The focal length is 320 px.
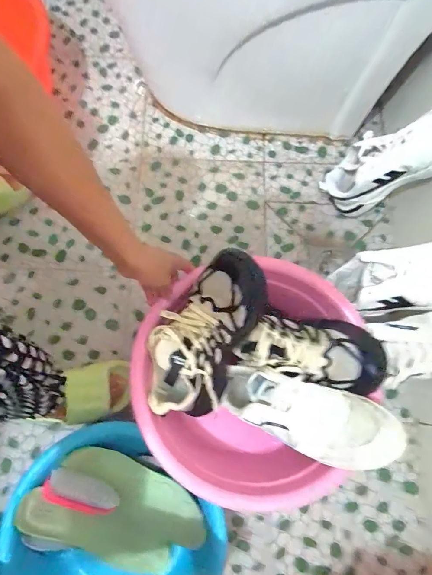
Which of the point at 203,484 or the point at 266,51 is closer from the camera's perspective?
the point at 203,484

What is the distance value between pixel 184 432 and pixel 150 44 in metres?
0.889

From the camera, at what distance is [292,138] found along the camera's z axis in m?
0.856

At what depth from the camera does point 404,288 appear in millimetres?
547

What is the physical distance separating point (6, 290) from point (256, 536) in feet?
2.318

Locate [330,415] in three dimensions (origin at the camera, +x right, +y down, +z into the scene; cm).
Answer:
(16.2, 18.5, 44.9)

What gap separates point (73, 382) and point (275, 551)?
483 mm

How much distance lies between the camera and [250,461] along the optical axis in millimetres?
567

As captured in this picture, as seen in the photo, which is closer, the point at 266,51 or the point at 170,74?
the point at 266,51

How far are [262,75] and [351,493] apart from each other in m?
0.891

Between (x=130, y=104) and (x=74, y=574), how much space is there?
102.5 centimetres

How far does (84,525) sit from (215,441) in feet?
0.862

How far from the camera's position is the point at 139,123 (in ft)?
2.773

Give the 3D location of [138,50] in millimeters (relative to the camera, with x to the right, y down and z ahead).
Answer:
(-201, -599, 872)

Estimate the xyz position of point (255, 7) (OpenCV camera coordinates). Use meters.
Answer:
(0.063, -0.454, 0.575)

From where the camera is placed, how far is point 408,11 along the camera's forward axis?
0.589 meters

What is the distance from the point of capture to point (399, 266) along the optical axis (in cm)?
55.7

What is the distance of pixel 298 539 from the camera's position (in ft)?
1.817

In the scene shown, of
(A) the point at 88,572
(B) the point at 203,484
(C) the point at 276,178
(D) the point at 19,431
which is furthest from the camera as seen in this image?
(C) the point at 276,178

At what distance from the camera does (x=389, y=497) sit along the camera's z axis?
59.1cm

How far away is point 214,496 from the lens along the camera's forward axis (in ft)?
1.422

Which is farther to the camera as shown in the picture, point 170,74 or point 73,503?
point 170,74

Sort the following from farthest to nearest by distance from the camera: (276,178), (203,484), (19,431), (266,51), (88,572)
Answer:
(276,178) > (266,51) > (19,431) > (88,572) > (203,484)
